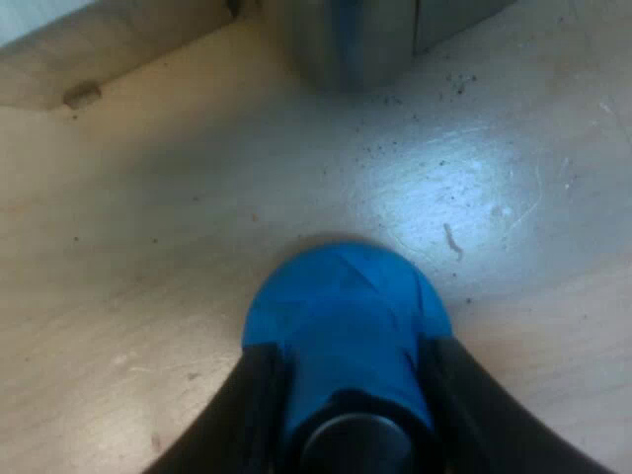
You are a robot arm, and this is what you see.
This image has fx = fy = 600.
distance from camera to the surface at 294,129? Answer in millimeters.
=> Maybe 146mm.
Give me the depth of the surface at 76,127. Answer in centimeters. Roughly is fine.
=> 14cm.
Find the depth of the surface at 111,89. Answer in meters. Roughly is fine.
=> Roughly 0.14m from the viewpoint.
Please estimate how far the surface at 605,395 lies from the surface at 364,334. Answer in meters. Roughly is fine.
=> About 0.09m, straight-line.
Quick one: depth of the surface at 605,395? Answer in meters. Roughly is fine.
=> It's about 0.16m away.
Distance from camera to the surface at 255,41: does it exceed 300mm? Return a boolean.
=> false
